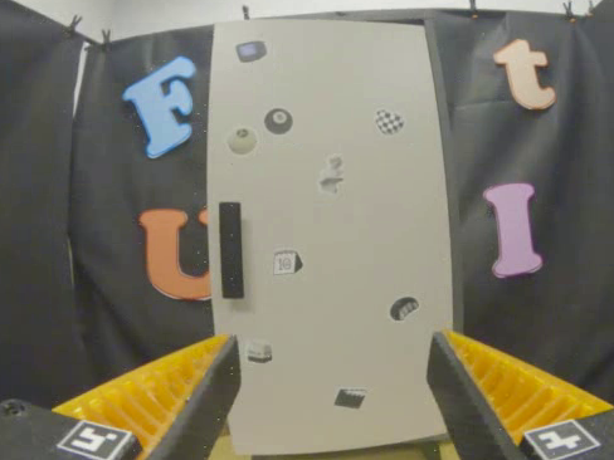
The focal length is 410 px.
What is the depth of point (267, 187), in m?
0.630
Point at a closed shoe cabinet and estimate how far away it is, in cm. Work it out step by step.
Pixel: (331, 223)
Edge pixels: (209, 242), (450, 227)
Size in the image = √((450 − 209)² + (242 − 227)²) = 241 px
Actual size ≈ 37.8 cm
Distance from the camera = focal length × actual size / size in the image = 410 × 37.8 / 241 = 64.3 cm
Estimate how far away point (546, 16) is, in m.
1.308
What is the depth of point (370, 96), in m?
0.664
